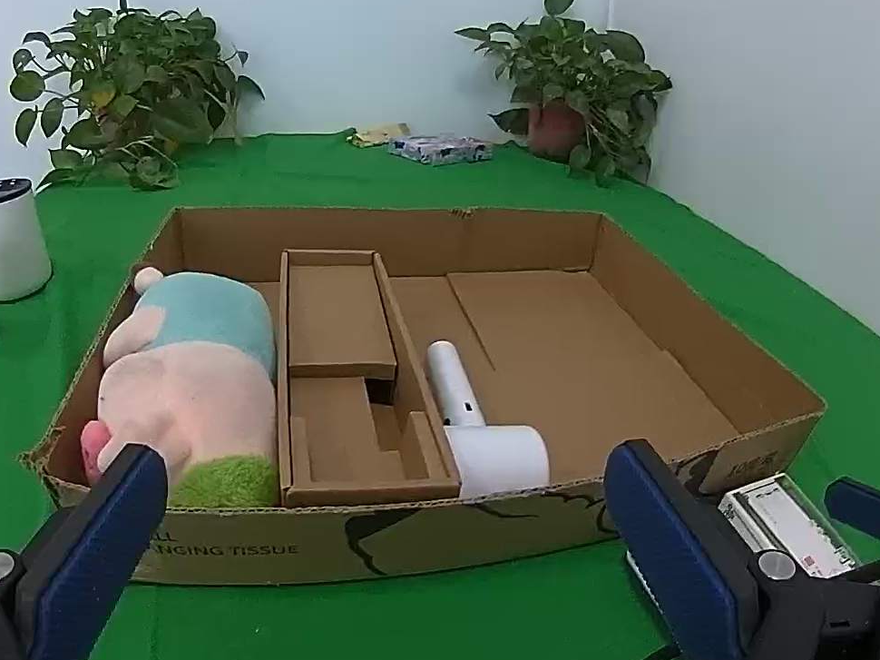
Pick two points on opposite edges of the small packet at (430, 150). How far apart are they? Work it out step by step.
Actual span ≈ 20.8 cm
Edges: (389, 152), (491, 149)
Span in the image = √((491 - 389)² + (152 - 149)²) = 102 px
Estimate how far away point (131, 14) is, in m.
0.94
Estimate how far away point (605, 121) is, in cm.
101.2
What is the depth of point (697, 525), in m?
0.07
